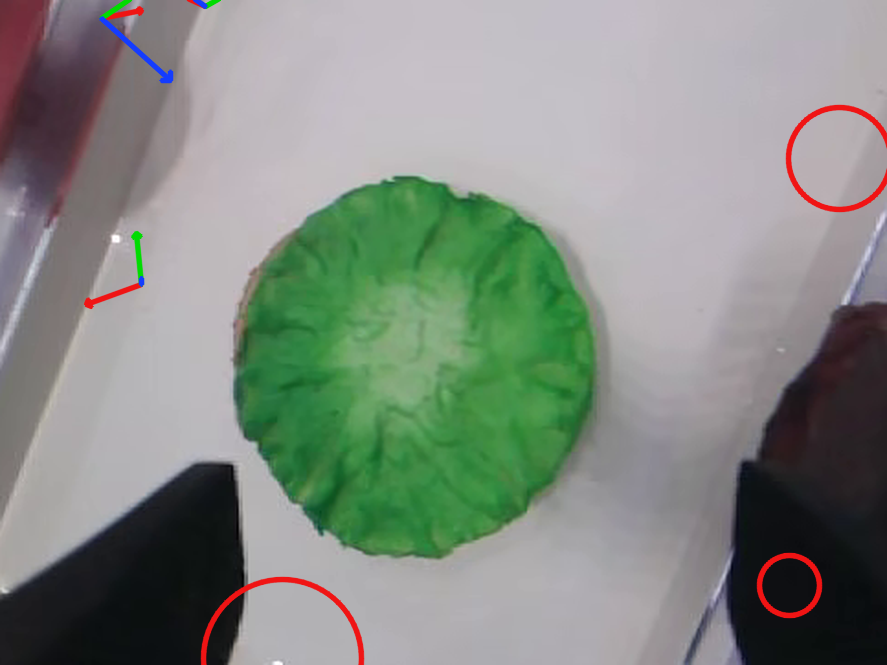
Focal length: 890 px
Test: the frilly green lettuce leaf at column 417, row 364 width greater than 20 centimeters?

Nope

